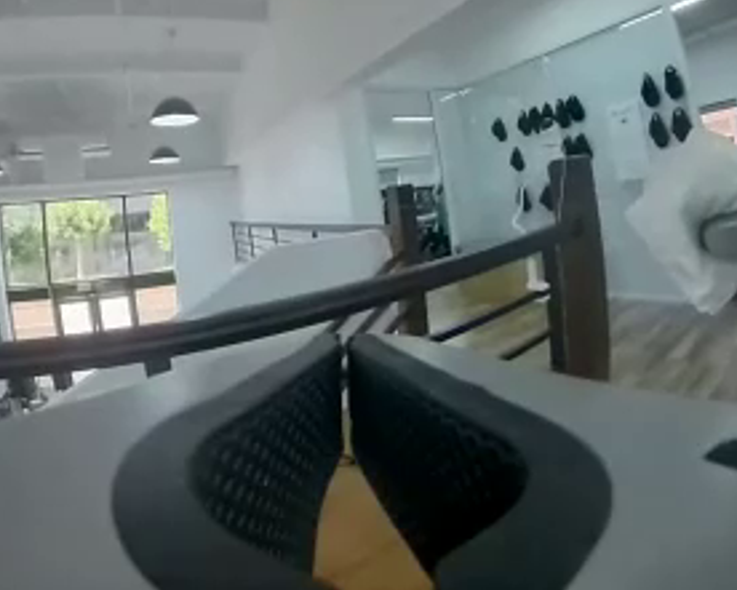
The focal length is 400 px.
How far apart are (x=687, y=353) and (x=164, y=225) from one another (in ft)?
24.217

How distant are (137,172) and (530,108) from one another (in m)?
6.074

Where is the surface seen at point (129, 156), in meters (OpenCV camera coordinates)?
(-4.024, -2.084, 5.798)

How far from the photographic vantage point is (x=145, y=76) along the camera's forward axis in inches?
185.72

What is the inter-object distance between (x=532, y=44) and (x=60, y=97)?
22.506 ft

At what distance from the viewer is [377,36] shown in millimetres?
2301

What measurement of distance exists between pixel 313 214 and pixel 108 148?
13.413ft

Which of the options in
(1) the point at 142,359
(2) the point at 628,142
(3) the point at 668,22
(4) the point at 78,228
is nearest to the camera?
(1) the point at 142,359

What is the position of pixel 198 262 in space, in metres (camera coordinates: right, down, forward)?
(-3.053, -0.456, 7.057)

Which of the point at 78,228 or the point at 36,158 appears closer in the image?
the point at 36,158

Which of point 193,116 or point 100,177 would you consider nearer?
point 193,116

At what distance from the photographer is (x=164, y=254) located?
6.964 meters

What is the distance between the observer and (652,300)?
3.224 meters

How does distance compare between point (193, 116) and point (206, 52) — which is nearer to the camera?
point (193, 116)

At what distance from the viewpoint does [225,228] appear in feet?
23.314

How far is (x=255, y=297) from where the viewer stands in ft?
7.516

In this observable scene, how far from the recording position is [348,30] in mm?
2579

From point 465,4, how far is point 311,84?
6.569 feet

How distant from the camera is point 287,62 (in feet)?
12.050

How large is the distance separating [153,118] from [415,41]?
2825 mm

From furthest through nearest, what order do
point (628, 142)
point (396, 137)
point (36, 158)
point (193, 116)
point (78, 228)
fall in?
point (78, 228)
point (36, 158)
point (396, 137)
point (193, 116)
point (628, 142)

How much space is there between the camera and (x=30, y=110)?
477.5 cm

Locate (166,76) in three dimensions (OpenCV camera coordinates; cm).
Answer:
(-303.7, -306.7, 489.1)
